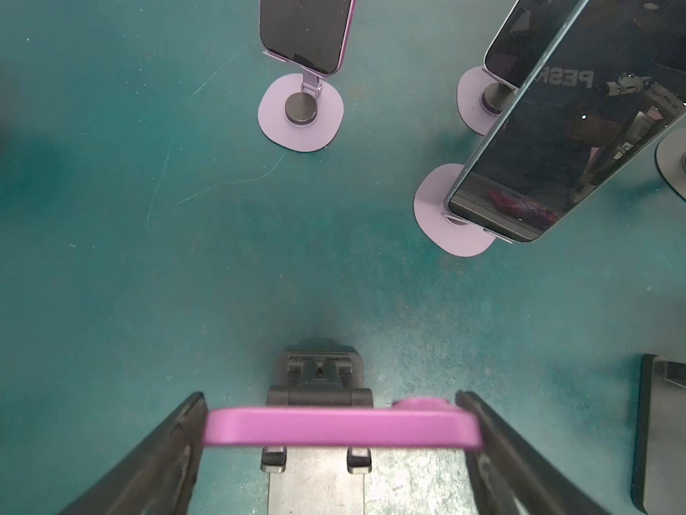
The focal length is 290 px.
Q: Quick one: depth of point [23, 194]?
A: 9.6 inches
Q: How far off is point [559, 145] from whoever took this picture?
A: 6.6 inches
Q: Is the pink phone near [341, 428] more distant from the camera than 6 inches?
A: no
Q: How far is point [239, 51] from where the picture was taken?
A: 11.5 inches
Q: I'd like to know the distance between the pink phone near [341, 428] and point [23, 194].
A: 13.7 inches
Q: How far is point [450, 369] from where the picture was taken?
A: 9.7 inches
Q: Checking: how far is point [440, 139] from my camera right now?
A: 11.4 inches
